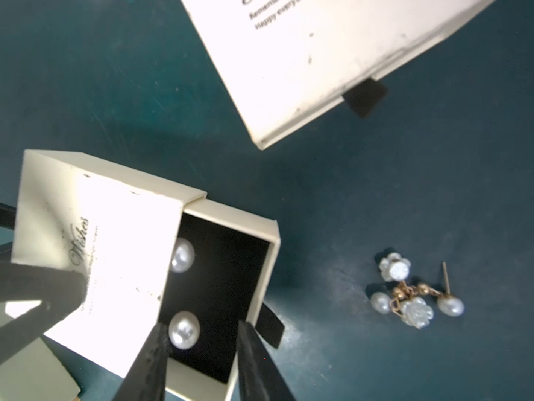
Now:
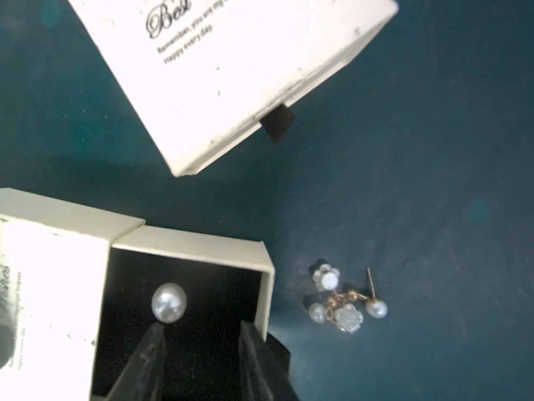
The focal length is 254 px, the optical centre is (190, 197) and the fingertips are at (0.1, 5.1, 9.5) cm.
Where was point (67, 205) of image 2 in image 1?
[136, 171]
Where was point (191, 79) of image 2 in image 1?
[281, 45]
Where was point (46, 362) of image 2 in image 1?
[111, 310]
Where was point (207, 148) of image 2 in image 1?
[291, 116]
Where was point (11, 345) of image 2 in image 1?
[84, 291]
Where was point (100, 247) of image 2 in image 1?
[173, 208]
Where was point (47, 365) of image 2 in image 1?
[112, 312]
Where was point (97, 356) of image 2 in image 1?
[160, 312]
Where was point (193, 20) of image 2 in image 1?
out of view
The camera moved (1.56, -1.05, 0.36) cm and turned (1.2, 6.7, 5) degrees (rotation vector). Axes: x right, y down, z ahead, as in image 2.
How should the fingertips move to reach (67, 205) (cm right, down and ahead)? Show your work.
Match in image 1: (136, 171)
Lens distortion: small
With the camera's turn undone = (136, 171) rotated by (-1.2, -6.7, -5) degrees = (102, 182)
Disparity in x = 102 - 67 = 35 px
Pixels from centre = 102 - 190 = -88 px
Depth = (focal length * move right - pixels from centre * move ahead) / disparity = (254 * 1.56 - (-88) * 0.36) / 35 = (396.24 - (-31.68)) / 35 = 427.92 / 35 = 12.2 cm
Right of the camera = (x - centre x) * depth / focal length = (67 - 190) * 12.2 / 254 = -5.9 cm
Down from the camera = (y - centre y) * depth / focal length = (205 - 197) * 12.2 / 254 = 0.4 cm
From the fingertips = (right, down, depth) - fingertips = (-5.9, 0.4, 12.2) - (0.1, 5.1, 9.5) = (-6.0, -4.7, 2.7) cm
Between the fingers? no
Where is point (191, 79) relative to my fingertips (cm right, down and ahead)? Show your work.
Match in image 1: (281, 45)
Lens distortion: small
With the camera's turn undone = (281, 45) rotated by (-1.2, -6.7, -5) degrees = (235, 51)
Disparity in x = 235 - 191 = 44 px
Pixels from centre = 235 - 190 = 45 px
Depth = (focal length * move right - pixels from centre * move ahead) / disparity = (254 * 1.56 - 45 * 0.36) / 44 = (396.24 - 16.2) / 44 = 380.04 / 44 = 8.6 cm
Right of the camera ≈ 0.0 cm
Down from the camera ≈ -3.8 cm
From the fingertips = (right, down, depth) - fingertips = (0.0, -3.8, 8.6) - (0.1, 5.1, 9.5) = (-0.1, -8.9, -0.9) cm
Between the fingers? no
